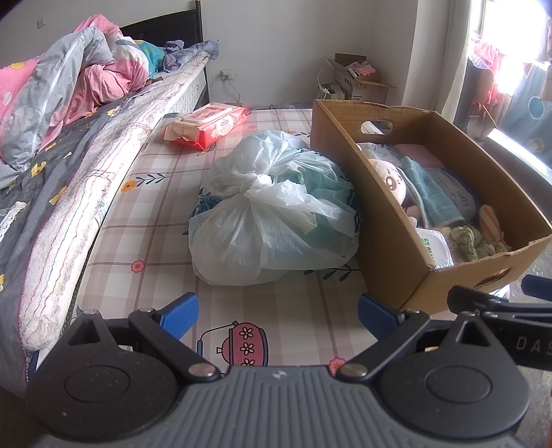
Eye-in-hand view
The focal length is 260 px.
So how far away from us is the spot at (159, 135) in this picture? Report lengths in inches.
22.4
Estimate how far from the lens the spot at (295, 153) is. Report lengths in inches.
12.2
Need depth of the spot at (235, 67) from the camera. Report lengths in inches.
65.5
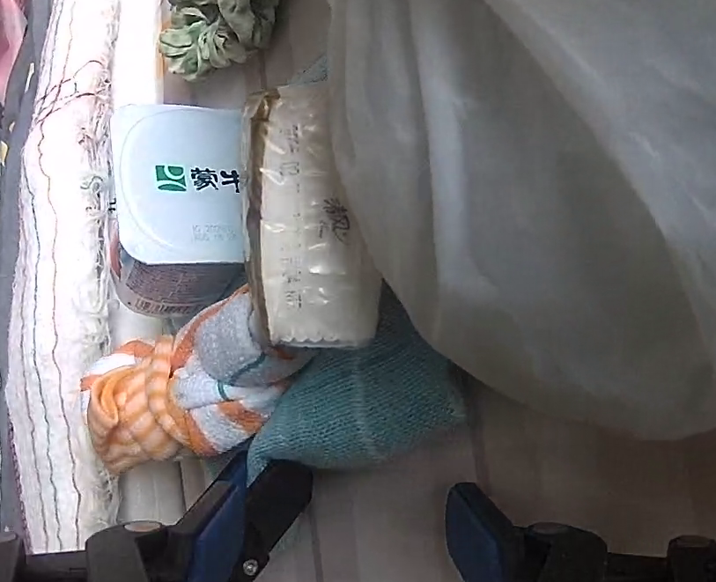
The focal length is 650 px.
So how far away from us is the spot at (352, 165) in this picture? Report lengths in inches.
4.0
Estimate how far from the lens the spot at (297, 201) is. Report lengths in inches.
5.2
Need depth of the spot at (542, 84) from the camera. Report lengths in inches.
2.6
